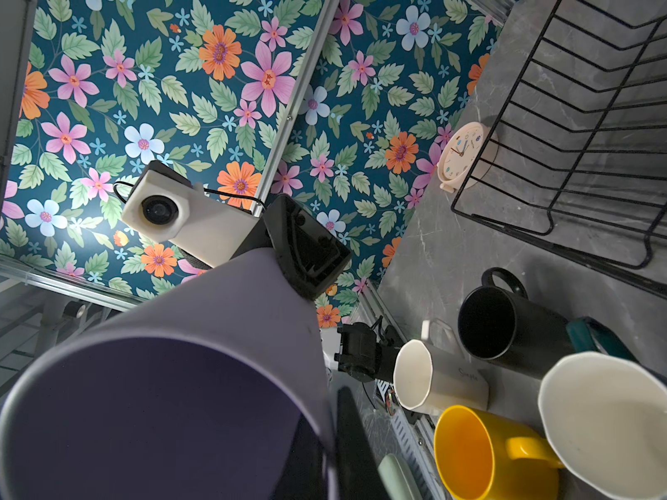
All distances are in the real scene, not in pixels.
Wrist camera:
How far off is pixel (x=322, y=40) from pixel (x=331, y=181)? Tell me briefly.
Roughly 12.2 in.

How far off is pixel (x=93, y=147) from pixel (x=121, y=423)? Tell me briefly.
Roughly 31.4 in.

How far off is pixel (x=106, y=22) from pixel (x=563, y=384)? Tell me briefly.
Roughly 37.5 in.

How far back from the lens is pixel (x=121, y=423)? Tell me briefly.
Depth: 3.9 in.

